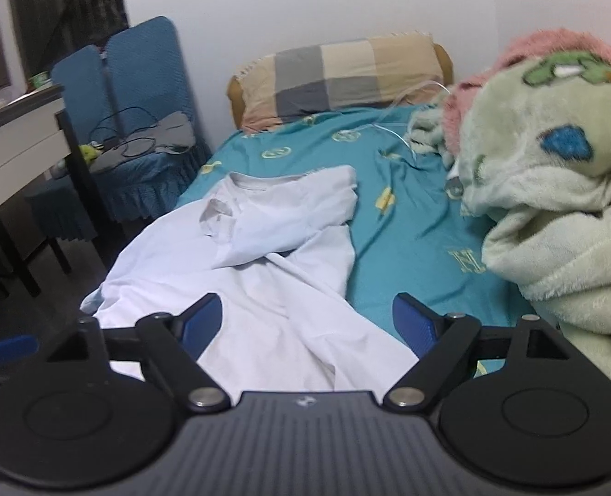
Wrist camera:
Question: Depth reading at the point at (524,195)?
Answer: 29.2 centimeters

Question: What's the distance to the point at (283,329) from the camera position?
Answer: 36.3 centimeters

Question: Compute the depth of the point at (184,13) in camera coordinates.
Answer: 112.5 centimeters

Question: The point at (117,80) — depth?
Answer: 124.0 centimeters

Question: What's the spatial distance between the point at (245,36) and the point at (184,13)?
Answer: 30.6 centimeters

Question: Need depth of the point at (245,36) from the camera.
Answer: 117.1 centimeters

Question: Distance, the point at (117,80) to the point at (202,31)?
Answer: 45.6 centimeters

